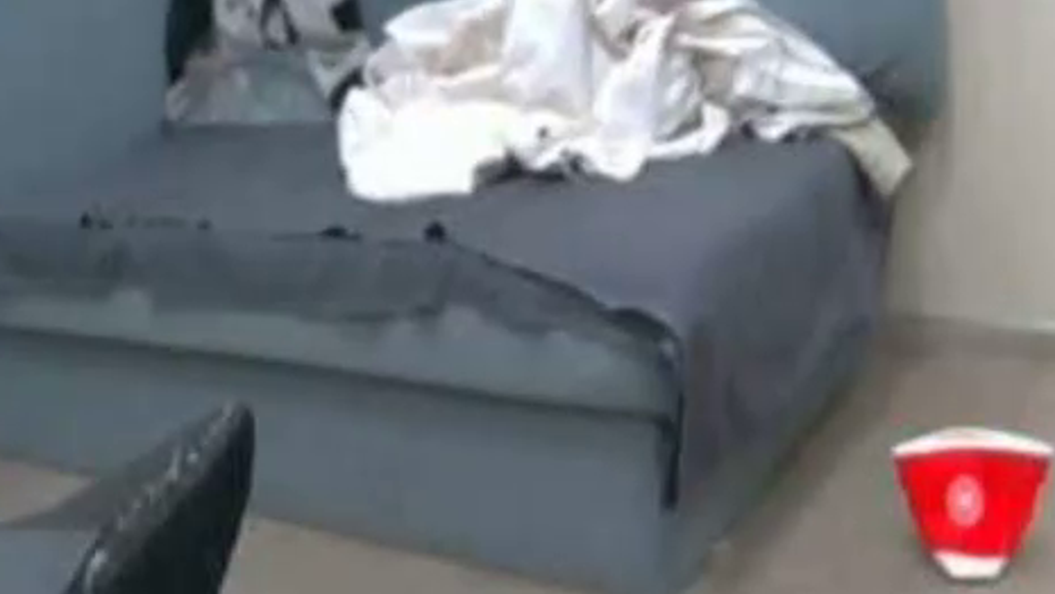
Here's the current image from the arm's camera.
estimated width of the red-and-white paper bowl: 132 millimeters
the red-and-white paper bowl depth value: 1119 millimeters
